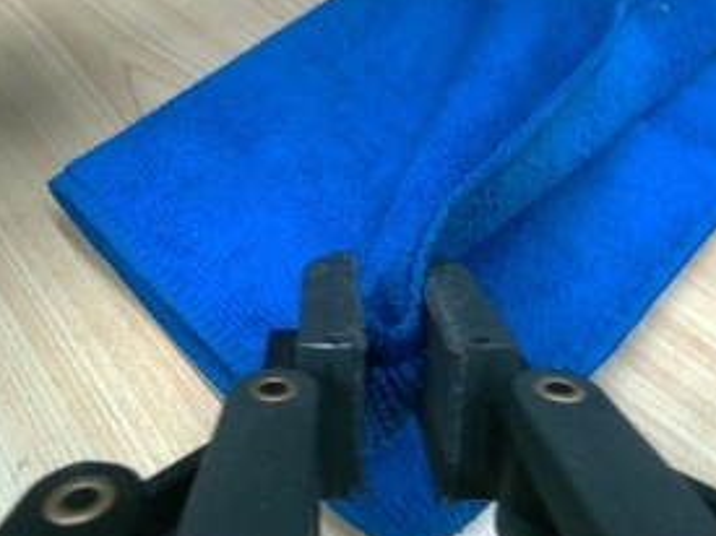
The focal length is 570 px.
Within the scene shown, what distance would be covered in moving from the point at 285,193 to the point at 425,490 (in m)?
0.093

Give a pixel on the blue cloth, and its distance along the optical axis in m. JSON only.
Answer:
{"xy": [509, 147], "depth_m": 0.139}

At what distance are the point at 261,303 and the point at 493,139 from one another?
78 mm

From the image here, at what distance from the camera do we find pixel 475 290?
9.2 cm

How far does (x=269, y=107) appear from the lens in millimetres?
176

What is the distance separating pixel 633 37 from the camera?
0.170 meters

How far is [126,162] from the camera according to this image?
0.162 m

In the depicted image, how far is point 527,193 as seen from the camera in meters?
0.150

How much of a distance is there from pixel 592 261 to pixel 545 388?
0.280ft

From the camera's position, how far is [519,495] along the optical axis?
6.9 cm

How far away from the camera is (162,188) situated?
160 mm

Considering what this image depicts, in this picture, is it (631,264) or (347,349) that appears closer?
(347,349)

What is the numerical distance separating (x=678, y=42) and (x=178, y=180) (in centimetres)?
15.8

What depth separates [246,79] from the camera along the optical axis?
18.1 centimetres

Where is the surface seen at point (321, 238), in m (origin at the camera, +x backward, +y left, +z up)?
(-0.154, 0.010, 0.008)

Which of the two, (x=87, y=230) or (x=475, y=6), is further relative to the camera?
(x=475, y=6)

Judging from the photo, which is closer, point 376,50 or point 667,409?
point 667,409

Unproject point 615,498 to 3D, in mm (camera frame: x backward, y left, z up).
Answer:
(-54, -24, -22)
